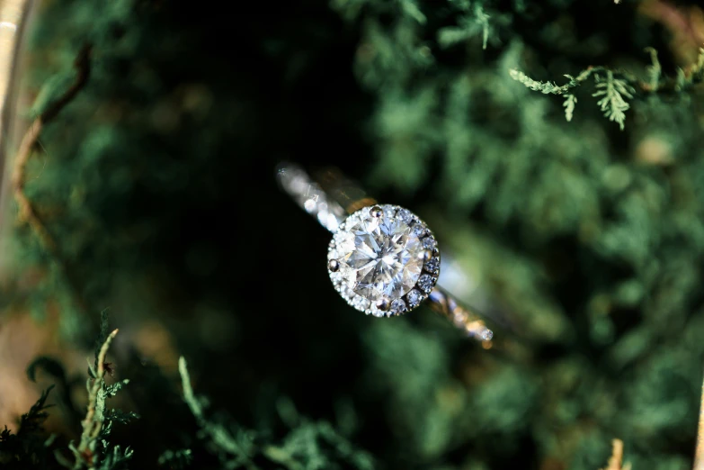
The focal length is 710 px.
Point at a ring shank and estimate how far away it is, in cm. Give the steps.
Location: (348, 201)
Opposite edges: (283, 163), (490, 339)
Size in the image = sqrt((490 - 283)^2 + (339 - 163)^2) = 272 px
Physical size: about 2.3 cm
Distance = focal length * physical size / size in the image = 710 * 2.3 / 272 = 6.0 cm
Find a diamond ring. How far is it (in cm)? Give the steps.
Location: (378, 250)
Opposite edges: (282, 164), (489, 346)
Size in the image = sqrt((489 - 282)^2 + (346 - 164)^2) = 276 px
Physical size: about 2.0 cm
Distance = focal length * physical size / size in the image = 710 * 2.0 / 276 = 5.1 cm
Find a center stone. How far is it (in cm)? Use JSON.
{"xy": [380, 257], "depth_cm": 5.2}
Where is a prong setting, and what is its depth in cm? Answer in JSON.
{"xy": [385, 292], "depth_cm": 5.2}
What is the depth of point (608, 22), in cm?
5.8
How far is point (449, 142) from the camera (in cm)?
6.4
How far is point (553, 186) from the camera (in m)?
0.064
